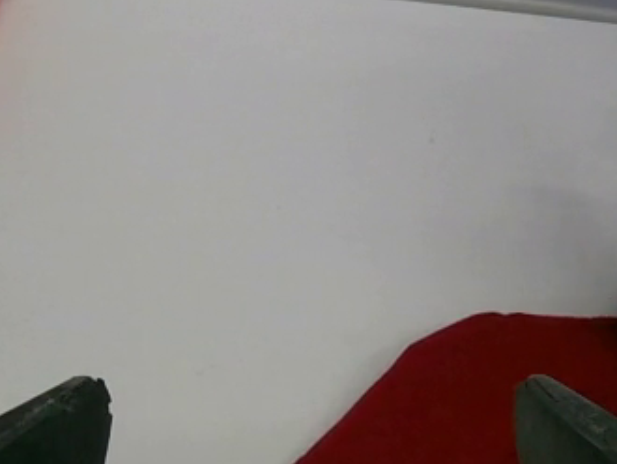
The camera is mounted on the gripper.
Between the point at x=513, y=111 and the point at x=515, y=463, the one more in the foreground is the point at x=515, y=463.
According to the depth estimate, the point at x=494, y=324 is 49.9cm from the camera.
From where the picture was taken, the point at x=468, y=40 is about 74.0cm away.
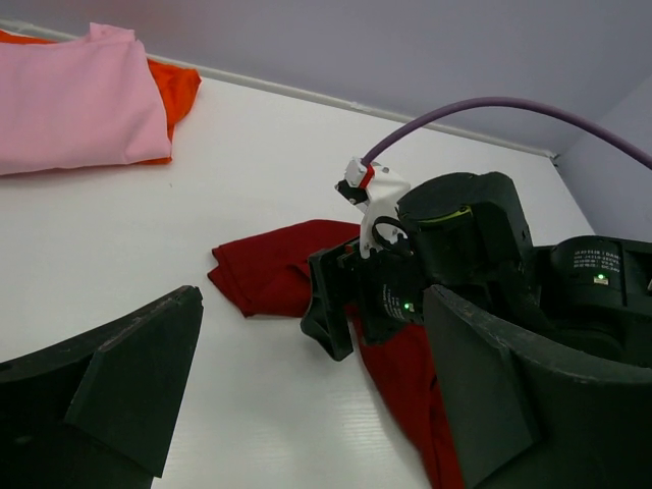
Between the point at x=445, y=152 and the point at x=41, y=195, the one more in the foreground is the point at x=41, y=195.
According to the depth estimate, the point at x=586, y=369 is 7.0cm from the camera.
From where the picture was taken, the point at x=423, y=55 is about 70.5cm away.
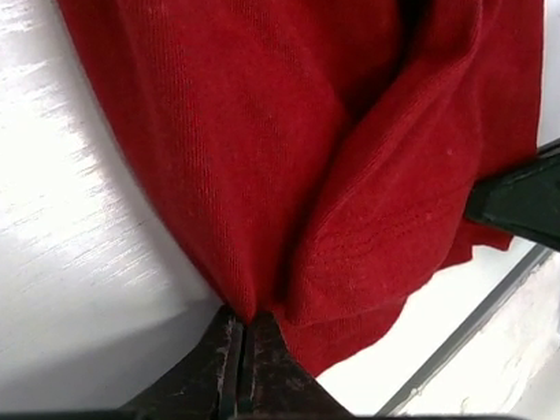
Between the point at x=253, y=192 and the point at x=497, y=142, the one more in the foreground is the point at x=253, y=192.
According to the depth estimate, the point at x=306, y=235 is 14.4cm from the camera.
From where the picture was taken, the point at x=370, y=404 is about 20.5cm away.
